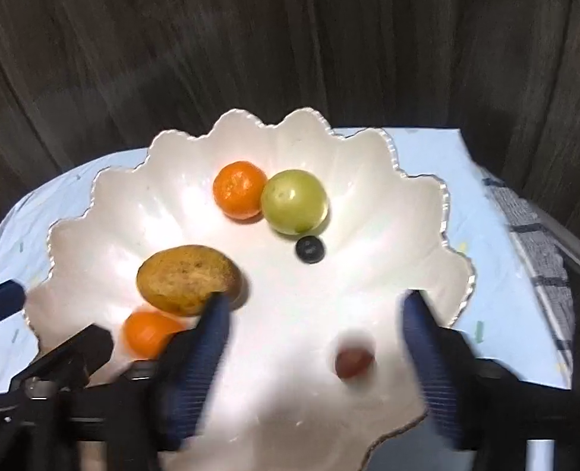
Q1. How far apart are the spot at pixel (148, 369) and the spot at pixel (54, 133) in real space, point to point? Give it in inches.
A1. 18.6 inches

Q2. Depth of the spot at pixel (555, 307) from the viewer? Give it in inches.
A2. 8.0 inches

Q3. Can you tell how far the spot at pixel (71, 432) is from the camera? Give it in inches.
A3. 2.7 inches

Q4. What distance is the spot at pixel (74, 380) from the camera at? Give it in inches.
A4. 4.1 inches

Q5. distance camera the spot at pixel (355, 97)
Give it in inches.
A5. 20.7 inches

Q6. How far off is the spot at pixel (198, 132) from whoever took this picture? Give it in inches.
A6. 21.2 inches

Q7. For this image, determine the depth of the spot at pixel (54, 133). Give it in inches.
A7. 16.4 inches

